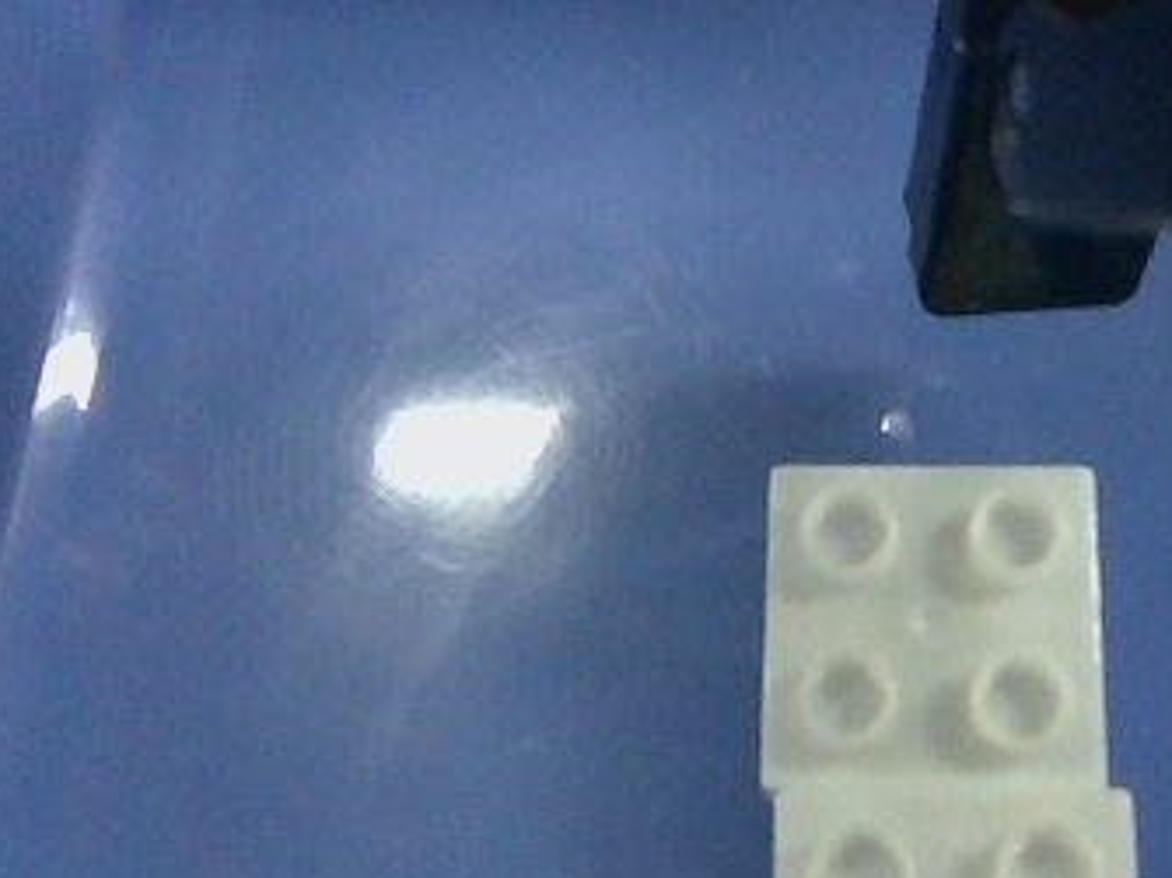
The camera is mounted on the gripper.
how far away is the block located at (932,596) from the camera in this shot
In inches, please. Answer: about 6.0 inches
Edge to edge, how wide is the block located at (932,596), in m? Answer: about 0.031 metres
